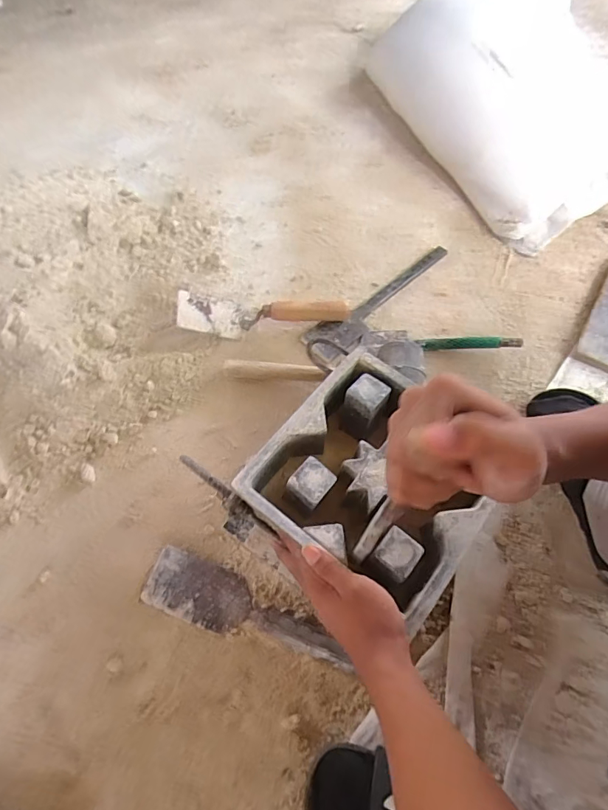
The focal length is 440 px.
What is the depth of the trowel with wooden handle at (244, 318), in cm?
70.4
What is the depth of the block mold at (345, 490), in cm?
50.5
